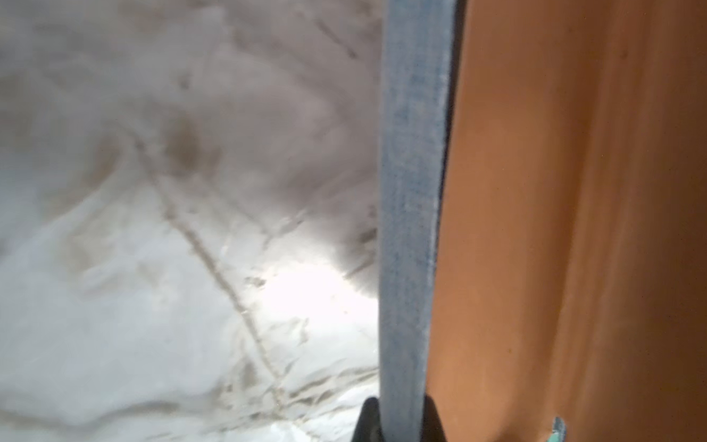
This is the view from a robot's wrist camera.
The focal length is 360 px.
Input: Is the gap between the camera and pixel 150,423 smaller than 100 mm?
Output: no
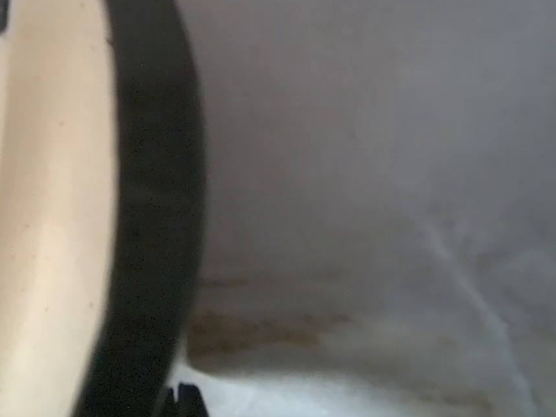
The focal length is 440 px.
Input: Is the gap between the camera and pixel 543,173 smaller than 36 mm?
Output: no
